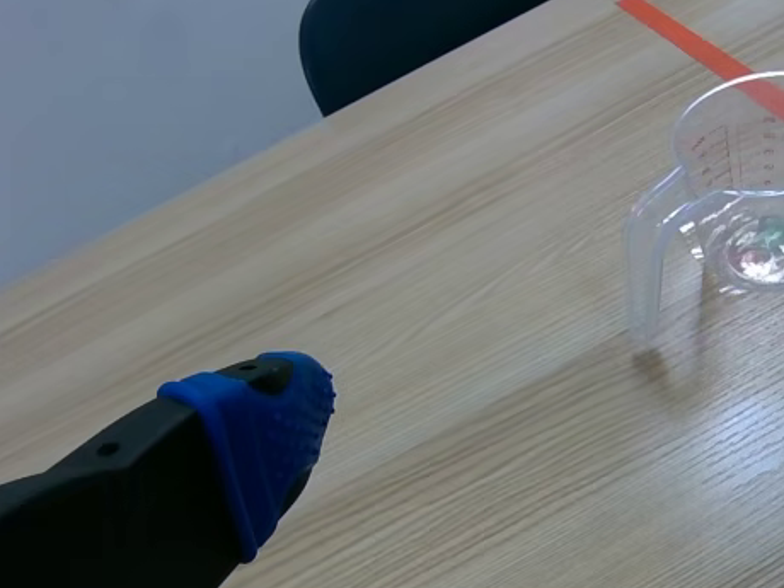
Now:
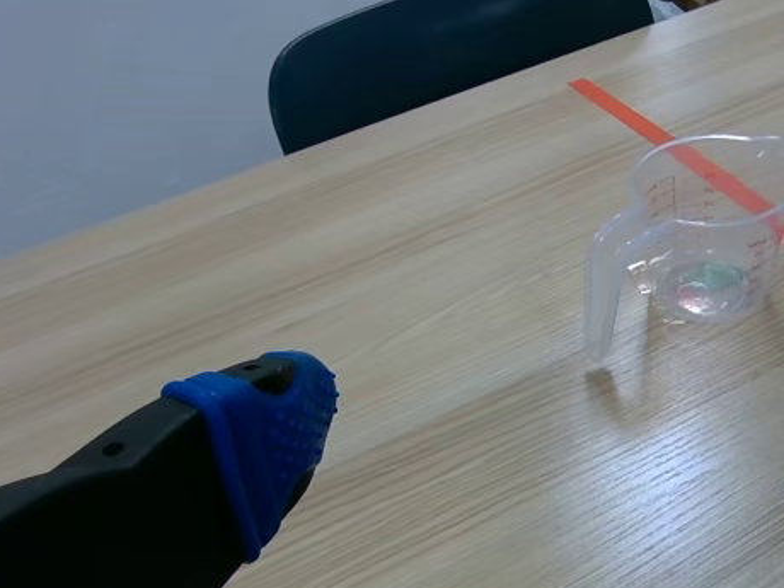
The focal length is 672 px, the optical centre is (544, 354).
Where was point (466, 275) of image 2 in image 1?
[506, 245]
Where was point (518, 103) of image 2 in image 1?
[562, 32]
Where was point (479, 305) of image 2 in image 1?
[520, 281]
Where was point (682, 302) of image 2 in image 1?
[740, 267]
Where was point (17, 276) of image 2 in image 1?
[86, 270]
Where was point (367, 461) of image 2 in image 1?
[408, 461]
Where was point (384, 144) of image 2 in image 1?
[421, 95]
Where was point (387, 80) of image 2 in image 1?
[421, 21]
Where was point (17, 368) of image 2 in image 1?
[91, 367]
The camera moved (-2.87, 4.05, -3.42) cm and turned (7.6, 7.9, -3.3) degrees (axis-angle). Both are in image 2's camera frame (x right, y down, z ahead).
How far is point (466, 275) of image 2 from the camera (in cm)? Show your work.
In image 1: (506, 245)
Lens distortion: small
Corrected for the turn = (506, 245) rotated by (-7.6, -7.9, 3.3) degrees = (417, 329)
Shift in y = 329 - 275 = 54 px
Pixels from centre = 329 - 354 = -25 px
Depth = (focal length * move down - pixels from centre * move ahead) / shift = (672 * 4.05 - (-25) * (-3.42)) / 54 = (2721.6 - 85.5) / 54 = 2636.1 / 54 = 48.8 cm
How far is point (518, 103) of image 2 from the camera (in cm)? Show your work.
In image 1: (562, 32)
Lens distortion: small
Corrected for the turn = (562, 32) rotated by (-7.6, -7.9, 3.3) degrees = (486, 134)
Shift in x = 486 - 518 = -32 px
Pixels from centre = 486 - 544 = -58 px
Depth = (focal length * move right - pixels from centre * move ahead) / shift = (672 * (-2.87) - (-58) * (-3.42)) / (-32) = (-1928.64 - 198.36) / (-32) = -2127 / (-32) = 66.5 cm
